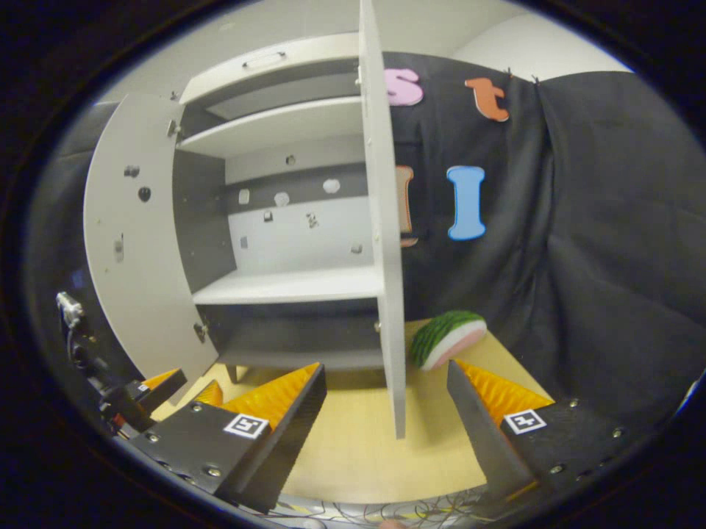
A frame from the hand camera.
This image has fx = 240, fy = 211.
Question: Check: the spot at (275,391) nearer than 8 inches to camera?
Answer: yes

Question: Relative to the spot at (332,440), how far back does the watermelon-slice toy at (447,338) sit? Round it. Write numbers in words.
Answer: six inches

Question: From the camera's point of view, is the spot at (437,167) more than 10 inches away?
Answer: yes

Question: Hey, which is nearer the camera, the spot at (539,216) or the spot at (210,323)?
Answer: the spot at (210,323)

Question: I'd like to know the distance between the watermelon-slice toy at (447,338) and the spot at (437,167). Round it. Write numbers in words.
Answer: twenty-four inches

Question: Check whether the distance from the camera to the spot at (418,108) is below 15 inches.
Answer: no

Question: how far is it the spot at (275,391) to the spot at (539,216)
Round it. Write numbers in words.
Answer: thirty-seven inches

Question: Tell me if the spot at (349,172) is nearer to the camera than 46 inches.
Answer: yes

